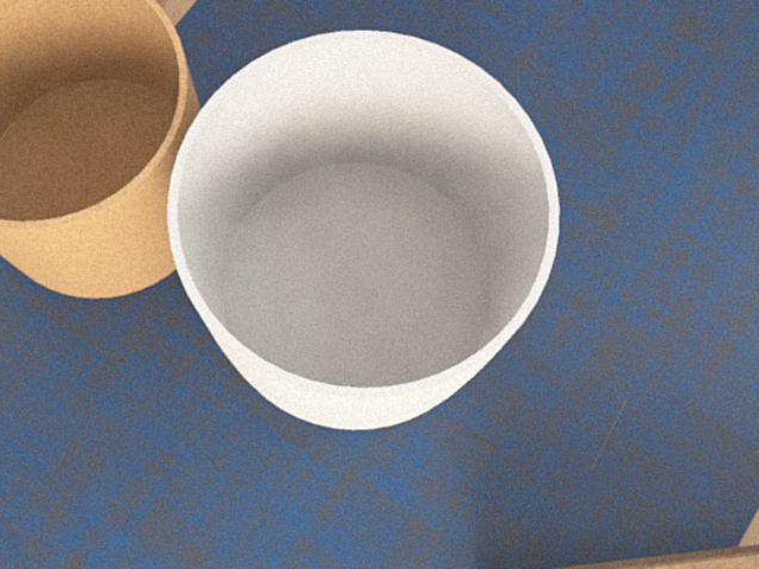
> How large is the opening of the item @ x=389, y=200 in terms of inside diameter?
0.095 meters.
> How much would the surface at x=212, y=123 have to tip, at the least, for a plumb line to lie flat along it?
0°.
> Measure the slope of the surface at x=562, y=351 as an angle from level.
0°.
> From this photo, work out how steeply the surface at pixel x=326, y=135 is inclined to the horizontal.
88°.
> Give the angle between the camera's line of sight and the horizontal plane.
74°.
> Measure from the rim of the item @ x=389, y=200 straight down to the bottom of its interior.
0.079 meters.
